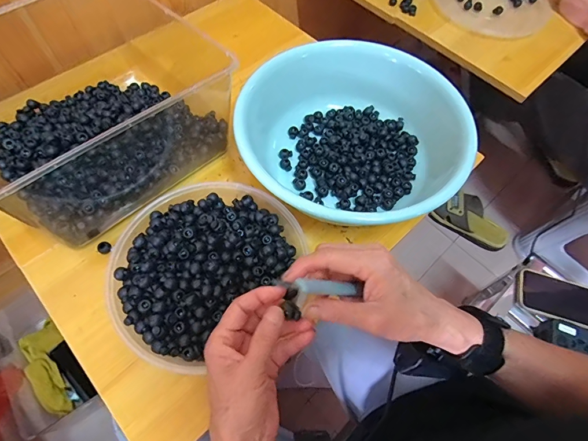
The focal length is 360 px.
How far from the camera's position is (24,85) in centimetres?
60.5

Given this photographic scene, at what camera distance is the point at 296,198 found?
39.2 cm

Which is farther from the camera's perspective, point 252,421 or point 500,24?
point 500,24

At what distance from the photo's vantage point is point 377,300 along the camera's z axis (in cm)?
27.6

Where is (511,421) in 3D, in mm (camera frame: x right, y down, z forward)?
(178, 164, 289)

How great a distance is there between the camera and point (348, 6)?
0.781 meters

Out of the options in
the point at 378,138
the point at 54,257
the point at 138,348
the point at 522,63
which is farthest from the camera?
the point at 522,63

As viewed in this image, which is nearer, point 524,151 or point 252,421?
point 252,421

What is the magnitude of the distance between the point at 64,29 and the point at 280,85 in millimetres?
382

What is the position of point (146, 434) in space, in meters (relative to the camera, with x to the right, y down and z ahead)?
(-0.153, 0.222, 0.371)

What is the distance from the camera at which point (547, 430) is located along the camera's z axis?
27.2 centimetres

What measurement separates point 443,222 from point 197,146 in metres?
0.786

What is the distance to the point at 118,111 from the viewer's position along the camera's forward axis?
518 mm

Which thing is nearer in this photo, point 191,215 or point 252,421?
point 252,421

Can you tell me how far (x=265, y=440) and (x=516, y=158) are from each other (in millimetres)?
1231

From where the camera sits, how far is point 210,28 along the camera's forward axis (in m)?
0.672

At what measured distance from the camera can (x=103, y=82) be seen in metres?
0.590

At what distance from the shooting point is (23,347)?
79.8cm

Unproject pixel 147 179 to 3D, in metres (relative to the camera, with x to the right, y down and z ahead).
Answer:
(-0.184, -0.052, 0.449)

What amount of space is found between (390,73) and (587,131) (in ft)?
1.743

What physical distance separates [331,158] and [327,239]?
12.3 cm

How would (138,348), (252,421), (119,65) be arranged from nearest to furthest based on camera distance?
(252,421), (138,348), (119,65)

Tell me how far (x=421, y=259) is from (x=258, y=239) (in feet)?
2.350
